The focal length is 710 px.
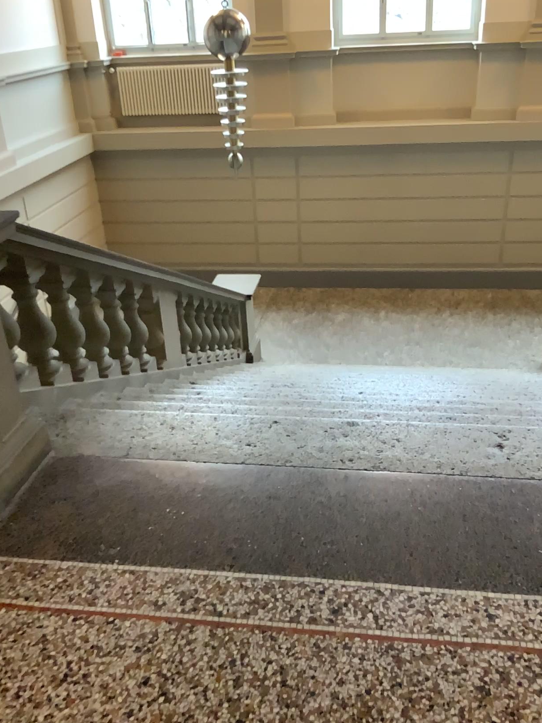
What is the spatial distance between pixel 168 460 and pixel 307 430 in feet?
1.86

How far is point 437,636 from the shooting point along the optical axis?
5.92 feet

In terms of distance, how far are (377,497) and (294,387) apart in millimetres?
1232

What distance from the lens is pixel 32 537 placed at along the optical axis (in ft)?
7.29

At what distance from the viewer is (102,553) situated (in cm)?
214

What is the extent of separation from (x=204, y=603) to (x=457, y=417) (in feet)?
4.73

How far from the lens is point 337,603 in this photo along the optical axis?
1914mm

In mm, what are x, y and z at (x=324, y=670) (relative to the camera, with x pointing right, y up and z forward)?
(130, -749, 1731)

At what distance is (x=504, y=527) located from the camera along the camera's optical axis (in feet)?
7.10

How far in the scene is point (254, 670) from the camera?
174cm

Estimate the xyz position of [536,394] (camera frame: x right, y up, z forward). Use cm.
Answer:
(124, -15, 330)

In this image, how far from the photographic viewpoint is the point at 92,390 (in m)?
3.25

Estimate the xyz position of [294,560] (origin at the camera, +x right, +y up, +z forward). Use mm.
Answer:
(69, -581, 2081)

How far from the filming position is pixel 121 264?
12.6 ft

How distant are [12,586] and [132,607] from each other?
37 centimetres

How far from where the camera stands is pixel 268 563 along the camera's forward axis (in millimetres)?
2073

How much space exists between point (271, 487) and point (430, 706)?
93 centimetres
